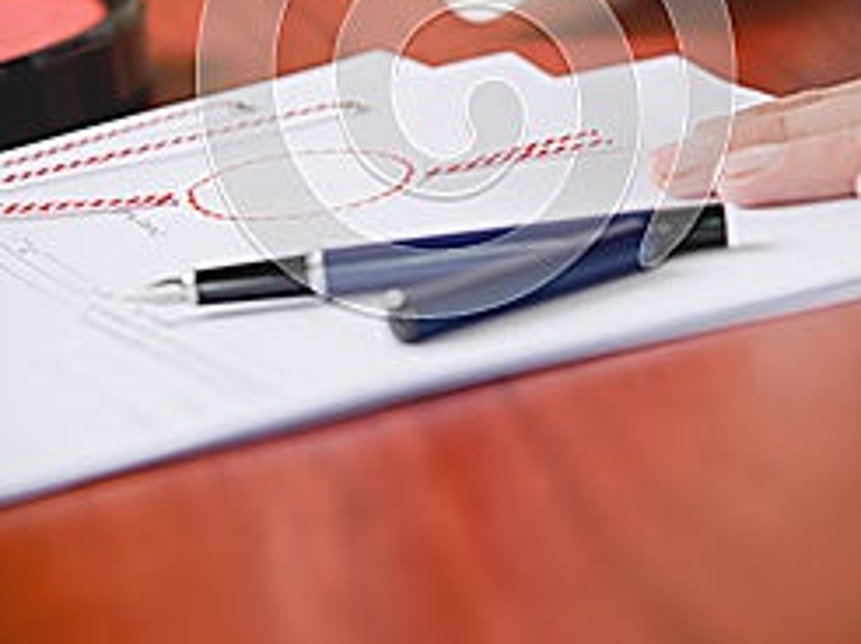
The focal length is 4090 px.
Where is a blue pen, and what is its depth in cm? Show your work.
Pixel: (418, 260)
Edge pixels: (138, 295), (719, 218)
Size in pixels = √((719 - 138)² + (295 - 218)²) = 586 px
True size ≈ 11.5 cm
Depth = focal length · true size / size in pixels = 4090 · 11.5 / 586 = 80.3 cm
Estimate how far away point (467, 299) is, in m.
0.781
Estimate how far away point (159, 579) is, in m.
0.705
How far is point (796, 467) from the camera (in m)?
0.724
